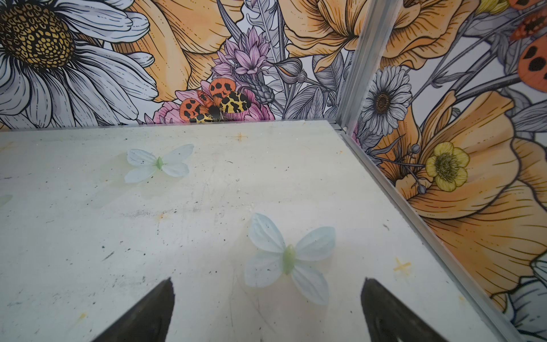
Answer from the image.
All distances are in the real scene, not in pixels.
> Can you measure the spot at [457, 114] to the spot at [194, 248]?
~373 millimeters.
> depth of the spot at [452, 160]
~267 millimeters.
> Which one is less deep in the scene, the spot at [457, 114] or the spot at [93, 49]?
The spot at [457, 114].
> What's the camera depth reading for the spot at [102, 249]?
~202 millimeters.
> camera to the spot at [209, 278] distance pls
~188 millimeters.
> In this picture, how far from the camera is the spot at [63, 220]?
~224 millimeters.
